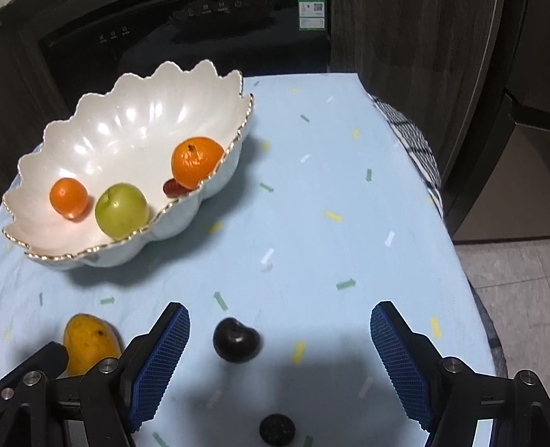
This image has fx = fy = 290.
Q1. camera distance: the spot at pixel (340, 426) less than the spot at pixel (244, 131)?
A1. yep

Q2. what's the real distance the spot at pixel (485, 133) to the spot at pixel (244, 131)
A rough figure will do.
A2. 554 millimetres

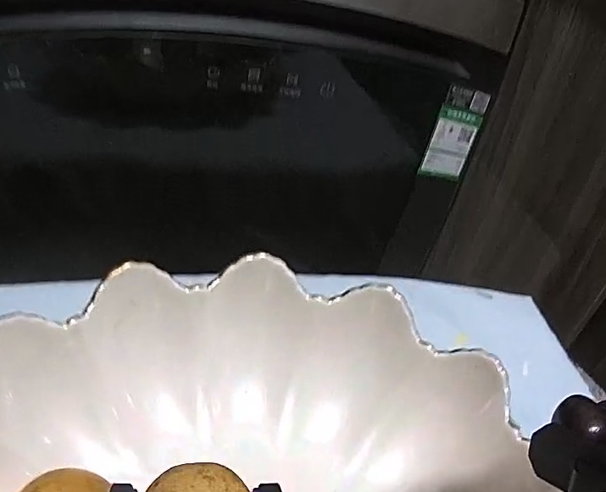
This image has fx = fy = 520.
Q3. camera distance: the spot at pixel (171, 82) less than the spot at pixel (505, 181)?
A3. yep

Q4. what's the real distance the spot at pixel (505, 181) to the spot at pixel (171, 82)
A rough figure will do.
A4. 311 millimetres

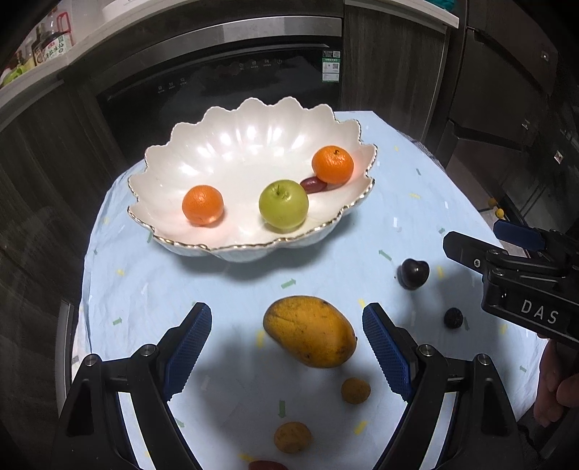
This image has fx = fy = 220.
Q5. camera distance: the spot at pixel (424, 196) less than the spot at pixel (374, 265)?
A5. nope

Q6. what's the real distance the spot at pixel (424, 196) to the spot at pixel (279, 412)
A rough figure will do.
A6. 297 millimetres

